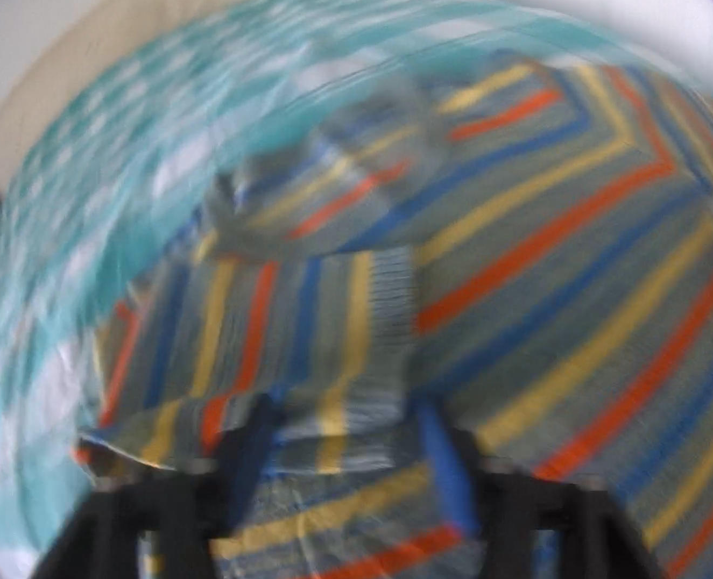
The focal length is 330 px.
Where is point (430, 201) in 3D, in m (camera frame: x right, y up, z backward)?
(0.034, 0.041, -0.147)

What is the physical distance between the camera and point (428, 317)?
0.401 feet

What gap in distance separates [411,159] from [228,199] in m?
0.112

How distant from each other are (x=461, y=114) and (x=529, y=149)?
4.6 centimetres

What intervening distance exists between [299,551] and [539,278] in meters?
0.137

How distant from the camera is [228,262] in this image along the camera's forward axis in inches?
6.53

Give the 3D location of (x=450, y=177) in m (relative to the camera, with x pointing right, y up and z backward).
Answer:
(0.045, 0.055, -0.151)

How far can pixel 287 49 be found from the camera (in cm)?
39.3

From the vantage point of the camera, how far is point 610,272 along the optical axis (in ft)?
0.354

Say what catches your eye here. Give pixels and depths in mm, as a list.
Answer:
- striped sweater [592,283]: 108 mm

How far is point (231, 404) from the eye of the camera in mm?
118

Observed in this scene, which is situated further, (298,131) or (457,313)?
(298,131)

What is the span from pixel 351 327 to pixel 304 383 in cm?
2.8

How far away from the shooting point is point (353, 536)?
0.090 m

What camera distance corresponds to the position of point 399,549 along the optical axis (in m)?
0.084

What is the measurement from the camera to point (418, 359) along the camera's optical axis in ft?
0.380

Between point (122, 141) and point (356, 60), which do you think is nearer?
point (356, 60)

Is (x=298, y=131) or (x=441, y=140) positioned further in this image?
(x=298, y=131)
